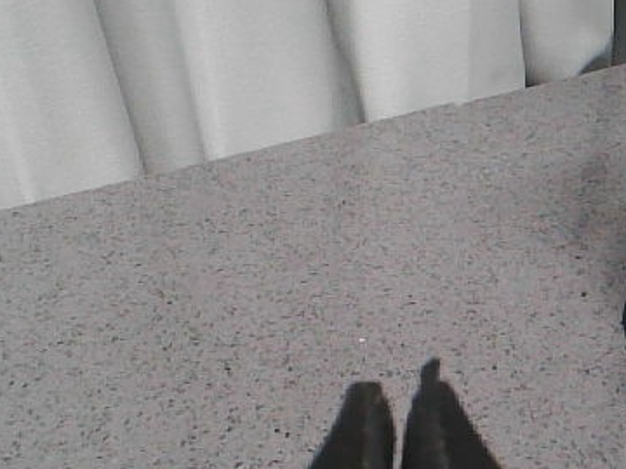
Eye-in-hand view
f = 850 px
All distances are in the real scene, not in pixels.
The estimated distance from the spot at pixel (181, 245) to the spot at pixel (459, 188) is 6.7 inches.
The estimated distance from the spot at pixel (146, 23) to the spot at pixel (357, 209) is 6.6 inches.
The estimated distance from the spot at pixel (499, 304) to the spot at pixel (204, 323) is 5.9 inches.
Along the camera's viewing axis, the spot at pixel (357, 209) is 20.1 inches out.
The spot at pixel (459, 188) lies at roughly 20.5 inches from the camera.
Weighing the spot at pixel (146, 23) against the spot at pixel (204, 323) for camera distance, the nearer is the spot at pixel (204, 323).
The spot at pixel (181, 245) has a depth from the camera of 19.4 inches.
